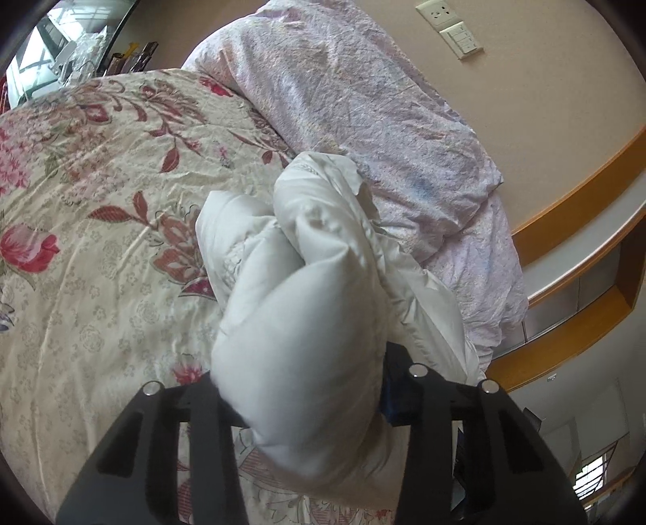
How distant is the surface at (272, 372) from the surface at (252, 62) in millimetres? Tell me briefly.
About 444 millimeters, straight-line.
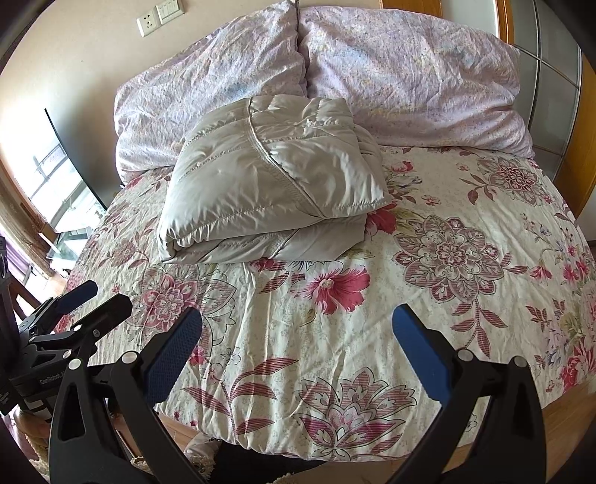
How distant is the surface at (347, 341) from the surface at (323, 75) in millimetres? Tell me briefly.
About 488 millimeters, straight-line.
